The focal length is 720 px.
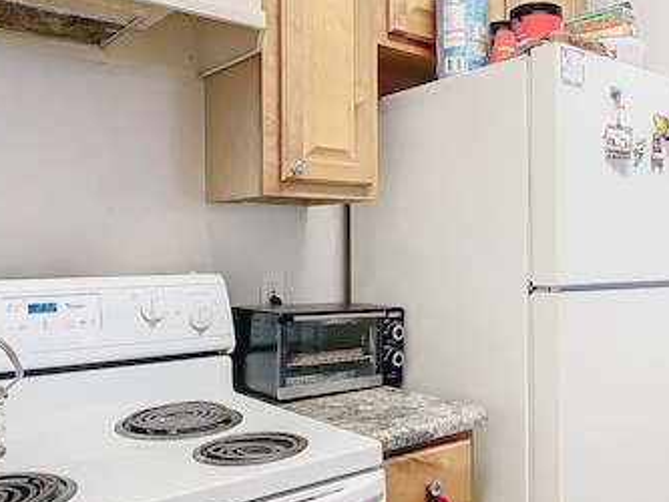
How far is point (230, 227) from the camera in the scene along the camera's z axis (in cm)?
195

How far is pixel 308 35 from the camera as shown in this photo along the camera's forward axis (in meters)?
1.67

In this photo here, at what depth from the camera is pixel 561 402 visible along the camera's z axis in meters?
1.44

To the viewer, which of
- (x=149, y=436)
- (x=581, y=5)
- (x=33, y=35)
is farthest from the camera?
(x=581, y=5)

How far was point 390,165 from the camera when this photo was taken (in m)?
1.91

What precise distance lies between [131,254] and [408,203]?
0.69 metres

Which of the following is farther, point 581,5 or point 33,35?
point 581,5

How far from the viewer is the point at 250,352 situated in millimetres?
1787

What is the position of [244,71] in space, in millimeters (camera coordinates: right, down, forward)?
(-200, -412, 1705)

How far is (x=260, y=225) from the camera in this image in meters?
2.00

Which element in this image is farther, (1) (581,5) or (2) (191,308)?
(1) (581,5)

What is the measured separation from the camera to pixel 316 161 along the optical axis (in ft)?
5.55

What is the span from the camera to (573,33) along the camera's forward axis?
1.83m

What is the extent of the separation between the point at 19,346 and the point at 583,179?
3.90 ft

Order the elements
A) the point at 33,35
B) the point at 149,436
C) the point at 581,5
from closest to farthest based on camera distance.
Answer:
the point at 149,436, the point at 33,35, the point at 581,5

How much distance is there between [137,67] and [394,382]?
100 centimetres

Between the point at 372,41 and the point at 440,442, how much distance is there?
3.22 feet

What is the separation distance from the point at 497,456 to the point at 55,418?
92 cm

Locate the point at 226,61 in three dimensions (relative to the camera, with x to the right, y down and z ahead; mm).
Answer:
(-248, -447, 1759)

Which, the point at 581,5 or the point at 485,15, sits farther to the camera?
the point at 581,5

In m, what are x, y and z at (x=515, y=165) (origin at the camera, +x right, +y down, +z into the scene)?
(0.40, -0.19, 1.53)

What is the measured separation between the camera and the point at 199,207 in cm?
191

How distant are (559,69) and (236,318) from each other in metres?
0.98
